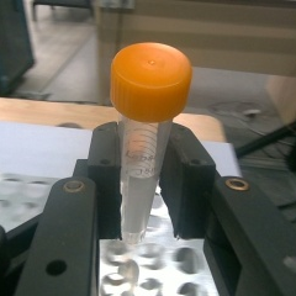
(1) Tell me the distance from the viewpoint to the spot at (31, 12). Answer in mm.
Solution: 3214 mm
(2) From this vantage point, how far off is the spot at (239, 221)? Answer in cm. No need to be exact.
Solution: 6 cm
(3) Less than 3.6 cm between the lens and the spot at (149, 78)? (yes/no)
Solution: no
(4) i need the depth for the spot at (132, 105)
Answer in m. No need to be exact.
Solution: 0.06 m
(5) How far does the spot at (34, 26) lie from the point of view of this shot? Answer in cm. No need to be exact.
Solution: 292 cm
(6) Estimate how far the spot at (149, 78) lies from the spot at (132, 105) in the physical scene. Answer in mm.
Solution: 7 mm
